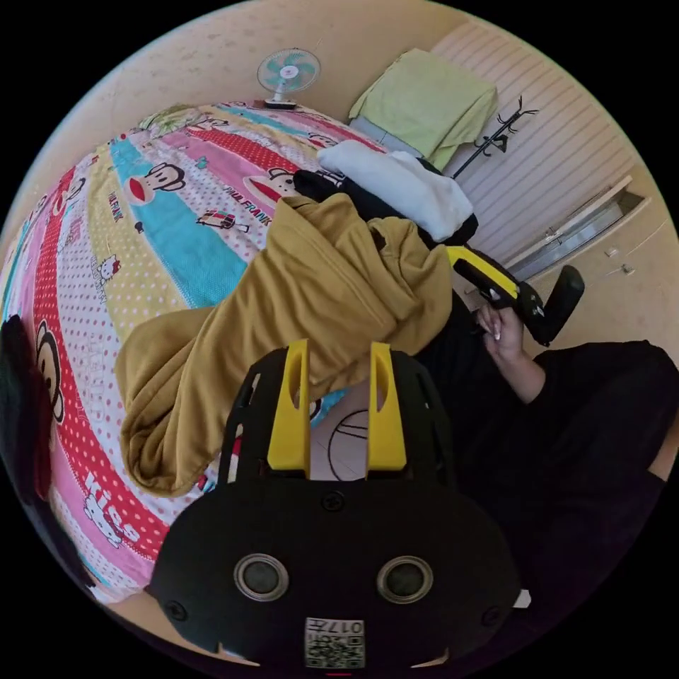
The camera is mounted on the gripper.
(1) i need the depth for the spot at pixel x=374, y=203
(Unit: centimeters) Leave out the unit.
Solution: 40.7
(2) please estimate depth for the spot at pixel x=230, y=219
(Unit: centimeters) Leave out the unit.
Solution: 33.9
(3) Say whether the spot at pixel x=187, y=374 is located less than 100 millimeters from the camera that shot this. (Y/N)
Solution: N
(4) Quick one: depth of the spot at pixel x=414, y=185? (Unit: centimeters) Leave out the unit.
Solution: 35.4
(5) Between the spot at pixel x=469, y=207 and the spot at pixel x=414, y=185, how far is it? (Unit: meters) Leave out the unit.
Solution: 0.190
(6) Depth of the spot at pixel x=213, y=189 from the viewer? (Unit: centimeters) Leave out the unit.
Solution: 34.5
